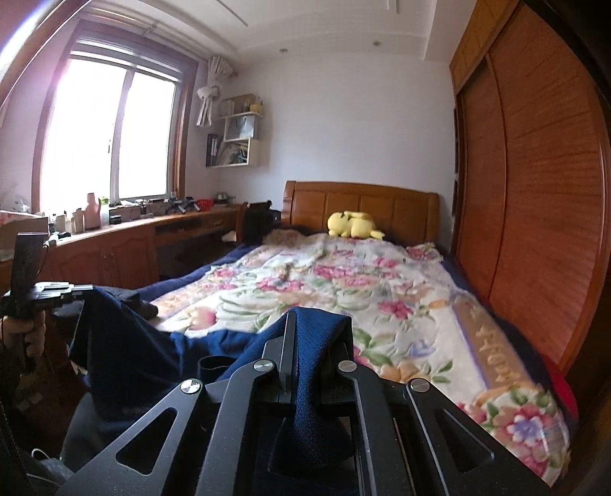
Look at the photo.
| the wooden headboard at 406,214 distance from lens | 188 cm |
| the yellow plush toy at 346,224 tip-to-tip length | 38 cm |
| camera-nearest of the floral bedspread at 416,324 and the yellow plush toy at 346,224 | the floral bedspread |
